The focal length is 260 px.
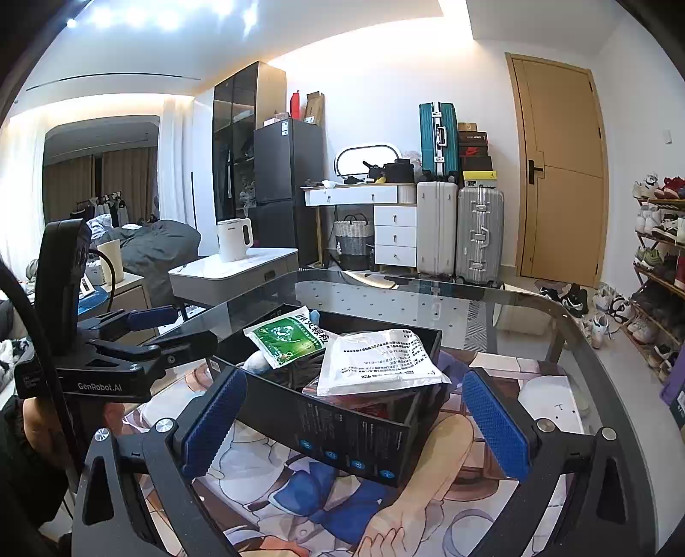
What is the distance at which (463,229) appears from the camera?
171.9 cm

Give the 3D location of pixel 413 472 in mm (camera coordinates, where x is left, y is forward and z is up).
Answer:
(-44, 164, -133)

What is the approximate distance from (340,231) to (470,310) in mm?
1921

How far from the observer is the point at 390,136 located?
2.08 meters

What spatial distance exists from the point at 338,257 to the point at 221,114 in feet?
7.52

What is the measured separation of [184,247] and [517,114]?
2911 millimetres

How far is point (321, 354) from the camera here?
208mm

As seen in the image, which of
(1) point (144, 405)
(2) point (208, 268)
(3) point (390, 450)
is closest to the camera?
(3) point (390, 450)

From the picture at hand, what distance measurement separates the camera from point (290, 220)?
7.435 feet

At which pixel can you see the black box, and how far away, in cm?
[355, 441], 14.8 cm

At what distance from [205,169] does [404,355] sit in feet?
11.36

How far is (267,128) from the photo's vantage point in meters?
2.04

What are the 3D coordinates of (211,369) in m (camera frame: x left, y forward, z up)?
(0.125, 0.198, -0.063)

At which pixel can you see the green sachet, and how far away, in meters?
(287, 338), 0.214 meters

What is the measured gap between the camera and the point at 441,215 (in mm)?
1755

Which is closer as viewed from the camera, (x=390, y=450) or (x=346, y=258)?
(x=390, y=450)

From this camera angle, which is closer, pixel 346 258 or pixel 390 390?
pixel 390 390

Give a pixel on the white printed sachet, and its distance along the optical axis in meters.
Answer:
(381,360), 0.178 meters

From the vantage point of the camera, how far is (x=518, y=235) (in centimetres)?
194.8

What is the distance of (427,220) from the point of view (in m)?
1.81
